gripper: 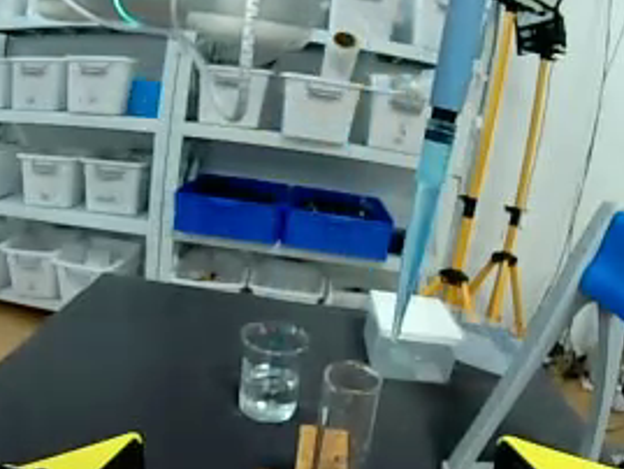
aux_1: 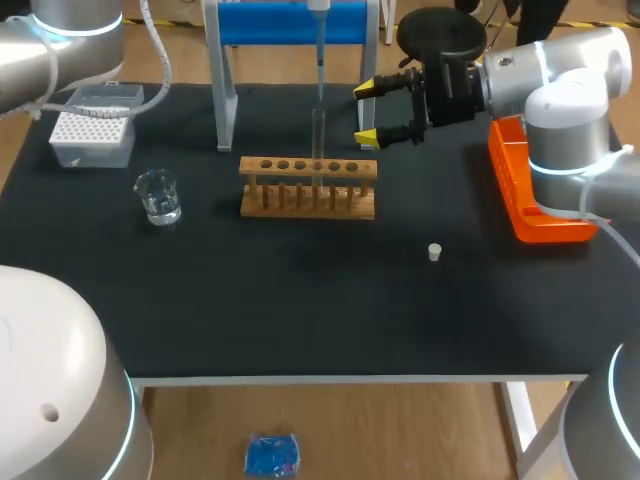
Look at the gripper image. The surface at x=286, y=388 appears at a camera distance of 0.45 m.
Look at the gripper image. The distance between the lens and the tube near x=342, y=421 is 0.16 m.
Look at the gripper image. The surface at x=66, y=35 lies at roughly 2.11 m from the camera.
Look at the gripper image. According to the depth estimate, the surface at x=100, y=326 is 0.59 m from the camera.
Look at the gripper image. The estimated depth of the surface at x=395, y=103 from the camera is 1.77 m.
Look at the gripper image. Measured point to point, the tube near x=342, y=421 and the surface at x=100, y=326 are 0.52 m apart.
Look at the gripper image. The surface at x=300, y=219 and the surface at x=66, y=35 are 1.56 m apart.
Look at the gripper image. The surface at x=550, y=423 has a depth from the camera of 0.50 m.
